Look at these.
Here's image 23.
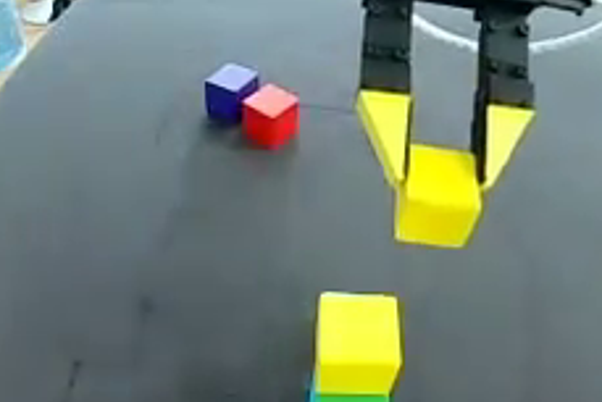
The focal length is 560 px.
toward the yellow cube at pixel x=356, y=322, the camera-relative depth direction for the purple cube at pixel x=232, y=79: closer
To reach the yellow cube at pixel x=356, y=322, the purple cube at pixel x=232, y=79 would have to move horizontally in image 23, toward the right.
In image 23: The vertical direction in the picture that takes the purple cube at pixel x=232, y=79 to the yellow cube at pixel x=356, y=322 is down.
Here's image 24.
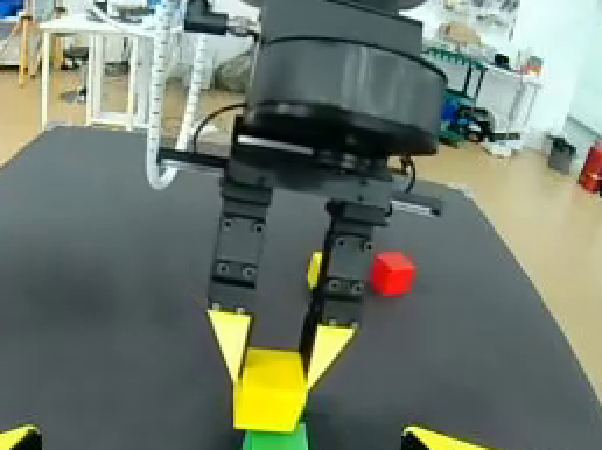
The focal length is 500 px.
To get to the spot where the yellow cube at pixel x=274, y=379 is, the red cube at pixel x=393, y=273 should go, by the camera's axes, 5.1 in to the left, 1.8 in down and 8.7 in back.
